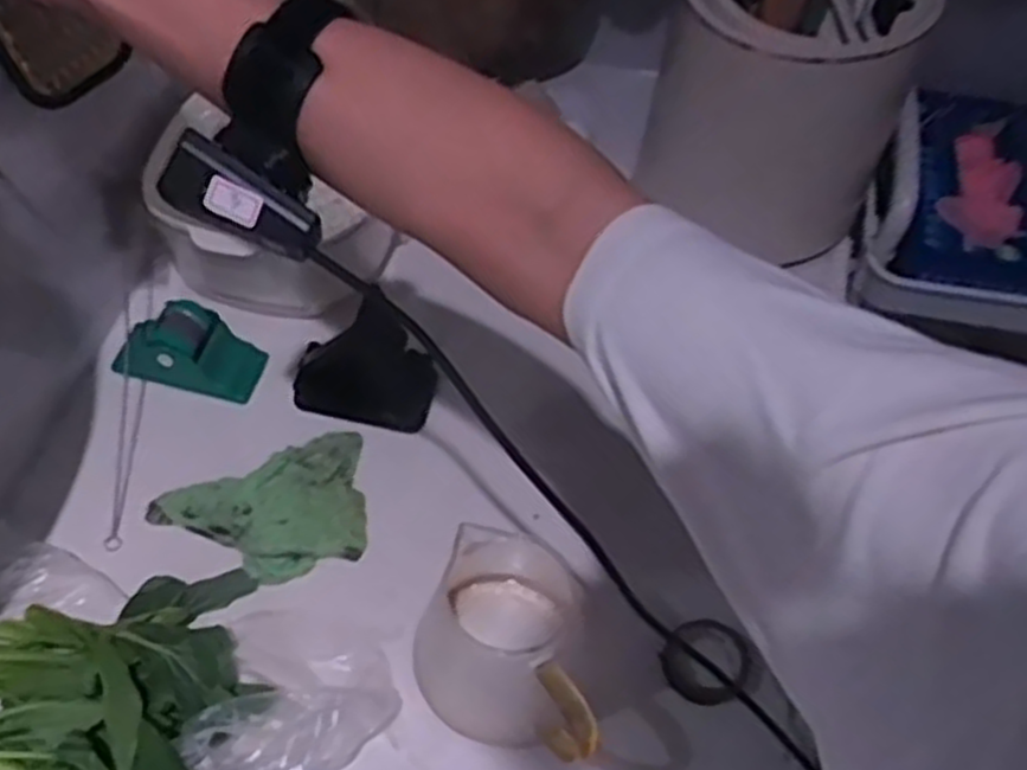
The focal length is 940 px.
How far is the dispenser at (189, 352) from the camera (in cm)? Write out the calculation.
Edge pixels: (129, 332), (266, 367)
Real span ≈ 11.9 cm
Span in pixels = √((266 − 129)² + (367 − 332)²) = 141 px
Depth = focal length × real span / span in pixels = 940 × 11.9 / 141 = 79.3 cm
